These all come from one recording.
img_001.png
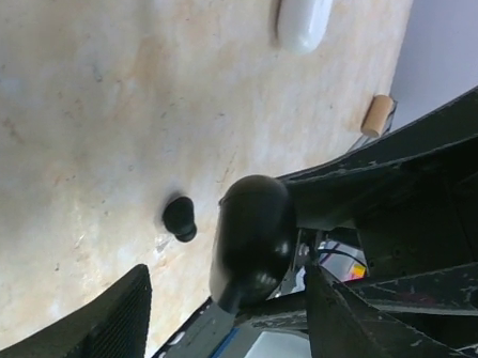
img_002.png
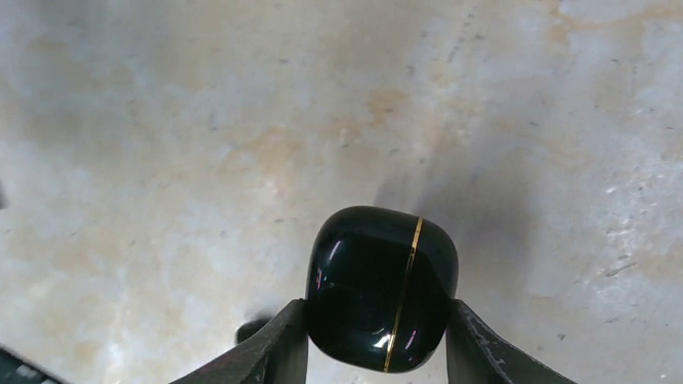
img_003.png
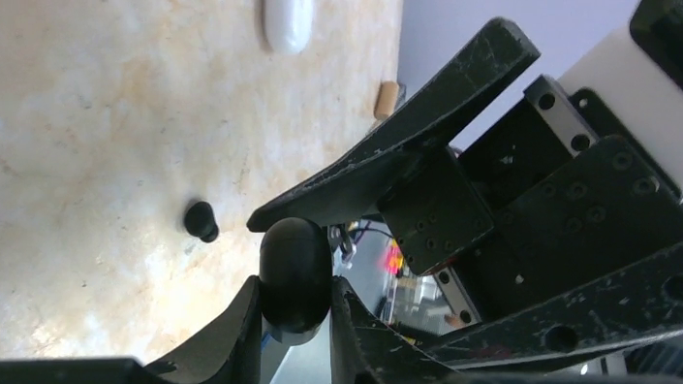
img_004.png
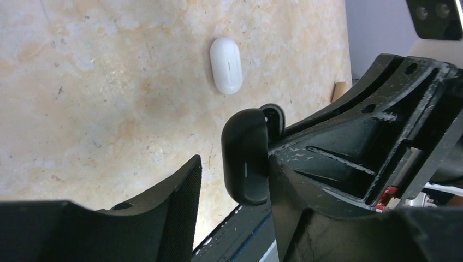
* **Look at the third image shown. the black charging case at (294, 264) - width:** 2.3 centimeters
